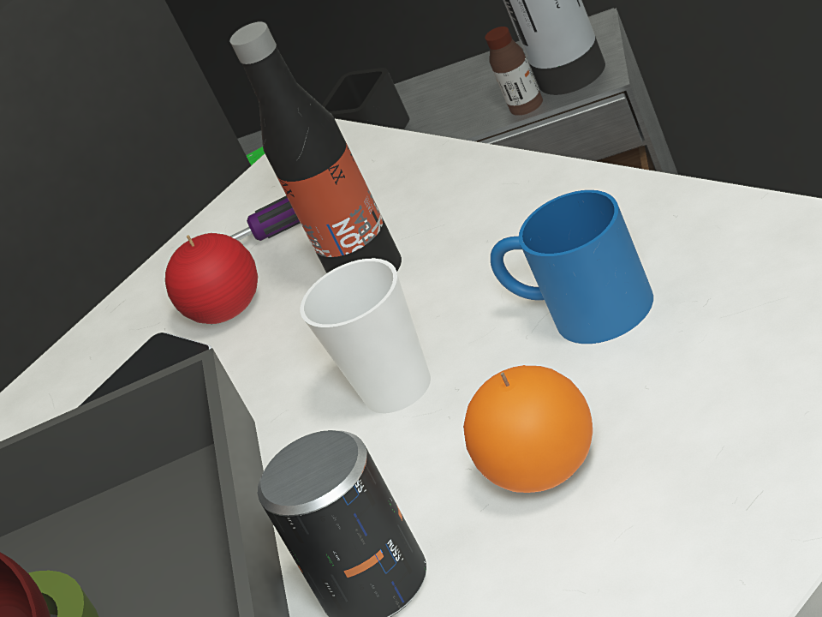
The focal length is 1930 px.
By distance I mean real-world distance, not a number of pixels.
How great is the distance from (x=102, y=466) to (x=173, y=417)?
0.07 m

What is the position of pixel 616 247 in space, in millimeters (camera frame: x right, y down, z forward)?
(143, -42, 1338)

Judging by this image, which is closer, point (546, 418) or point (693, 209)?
point (546, 418)

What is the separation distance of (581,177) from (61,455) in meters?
0.46

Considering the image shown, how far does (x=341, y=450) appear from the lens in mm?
1201

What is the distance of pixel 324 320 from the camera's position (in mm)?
1398

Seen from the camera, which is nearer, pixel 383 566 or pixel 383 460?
pixel 383 566

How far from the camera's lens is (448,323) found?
4.791 feet

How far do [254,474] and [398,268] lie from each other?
0.25 metres

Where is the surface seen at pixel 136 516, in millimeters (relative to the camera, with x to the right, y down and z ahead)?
(-201, 152, 1416)

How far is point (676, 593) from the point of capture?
1153 mm

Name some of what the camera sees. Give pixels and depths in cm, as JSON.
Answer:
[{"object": "cup", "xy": [372, 338], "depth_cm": 135.2}, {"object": "can", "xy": [342, 525], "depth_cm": 118.3}]

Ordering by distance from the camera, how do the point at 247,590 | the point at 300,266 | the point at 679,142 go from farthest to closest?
1. the point at 679,142
2. the point at 300,266
3. the point at 247,590

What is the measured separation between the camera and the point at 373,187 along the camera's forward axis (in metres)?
1.66

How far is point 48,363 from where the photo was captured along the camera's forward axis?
1.64m

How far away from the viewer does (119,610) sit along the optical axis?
133.8 cm

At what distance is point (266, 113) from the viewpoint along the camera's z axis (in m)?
1.46

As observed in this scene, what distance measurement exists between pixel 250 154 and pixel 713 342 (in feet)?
4.15
